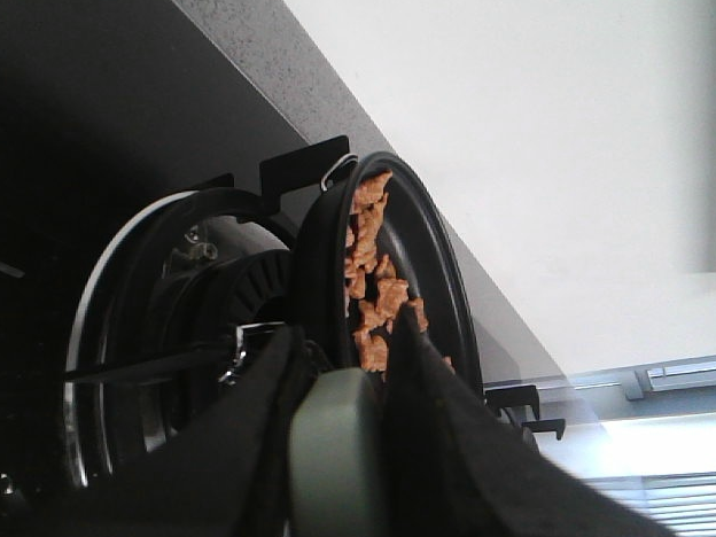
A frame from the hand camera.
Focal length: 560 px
Is it the spot at (x=698, y=217) or the spot at (x=94, y=57) that's farther from the camera?
The spot at (x=698, y=217)
Find how much deeper the spot at (x=500, y=264) is than the spot at (x=244, y=52) in this image. Answer in millimetres.
About 416 millimetres
Of the two, the spot at (x=469, y=383) and the spot at (x=99, y=383), which one is farther back?
The spot at (x=469, y=383)
How far are the spot at (x=469, y=383) and the spot at (x=244, y=52) from each other, in millimetres?
About 239 millimetres
In this picture, how far from the camera is the spot at (x=395, y=397), in millimetres?
About 103 millimetres
Straight-line distance, the spot at (x=500, y=264) to the spot at (x=94, y=57), in millimetres?
About 606 millimetres
